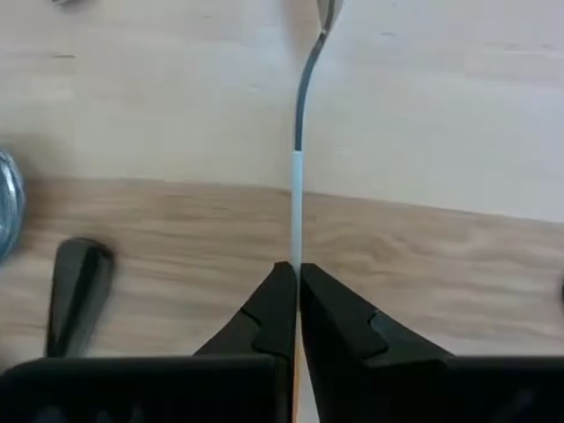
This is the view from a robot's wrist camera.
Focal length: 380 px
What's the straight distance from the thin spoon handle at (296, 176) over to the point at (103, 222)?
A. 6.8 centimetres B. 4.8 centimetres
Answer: A
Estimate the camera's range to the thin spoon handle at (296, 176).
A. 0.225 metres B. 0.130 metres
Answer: B
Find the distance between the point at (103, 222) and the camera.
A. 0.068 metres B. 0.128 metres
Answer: B
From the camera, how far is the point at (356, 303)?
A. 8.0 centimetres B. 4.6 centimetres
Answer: A
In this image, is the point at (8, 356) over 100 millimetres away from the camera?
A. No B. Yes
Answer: B
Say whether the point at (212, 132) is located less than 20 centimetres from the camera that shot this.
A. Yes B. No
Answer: A
